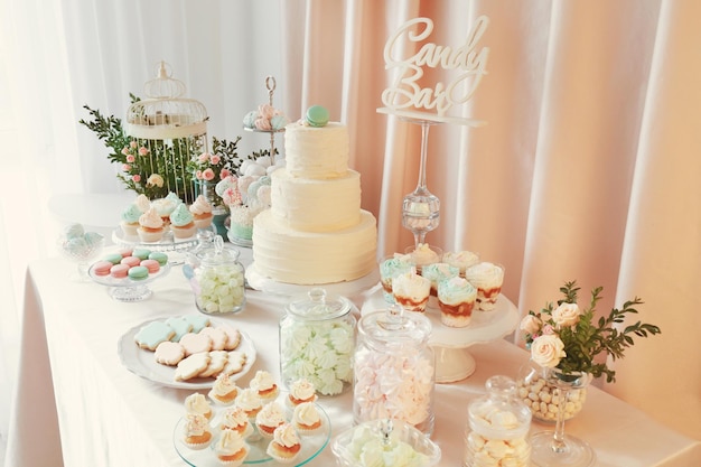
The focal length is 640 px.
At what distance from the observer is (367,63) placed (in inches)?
69.7

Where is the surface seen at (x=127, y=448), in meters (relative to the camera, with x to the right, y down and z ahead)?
(-0.40, 0.38, 1.14)

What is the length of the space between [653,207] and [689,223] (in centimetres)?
6

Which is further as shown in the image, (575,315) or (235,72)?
(235,72)

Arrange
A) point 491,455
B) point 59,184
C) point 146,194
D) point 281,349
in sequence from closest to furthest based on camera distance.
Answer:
point 491,455, point 281,349, point 146,194, point 59,184

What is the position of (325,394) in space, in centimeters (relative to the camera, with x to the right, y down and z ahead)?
(-5, 29, 114)

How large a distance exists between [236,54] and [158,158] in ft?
2.87

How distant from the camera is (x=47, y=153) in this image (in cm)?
230

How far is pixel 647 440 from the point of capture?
1029 mm

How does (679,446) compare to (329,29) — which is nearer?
(679,446)

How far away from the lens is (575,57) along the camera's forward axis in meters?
1.17

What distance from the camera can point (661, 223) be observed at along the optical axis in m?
1.07

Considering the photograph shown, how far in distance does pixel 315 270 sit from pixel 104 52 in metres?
1.45

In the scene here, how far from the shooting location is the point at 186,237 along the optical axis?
5.55 feet

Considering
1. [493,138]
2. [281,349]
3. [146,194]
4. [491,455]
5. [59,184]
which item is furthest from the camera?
[59,184]

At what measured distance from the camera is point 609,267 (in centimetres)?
126

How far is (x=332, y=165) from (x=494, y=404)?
62 cm

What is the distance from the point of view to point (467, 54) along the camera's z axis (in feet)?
4.04

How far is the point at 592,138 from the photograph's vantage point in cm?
122

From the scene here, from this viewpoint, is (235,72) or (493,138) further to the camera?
(235,72)

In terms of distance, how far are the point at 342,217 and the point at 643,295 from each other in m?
0.59

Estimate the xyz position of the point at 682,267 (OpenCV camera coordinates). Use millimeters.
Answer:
(560, 57, 1076)

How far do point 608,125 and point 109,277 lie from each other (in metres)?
1.14
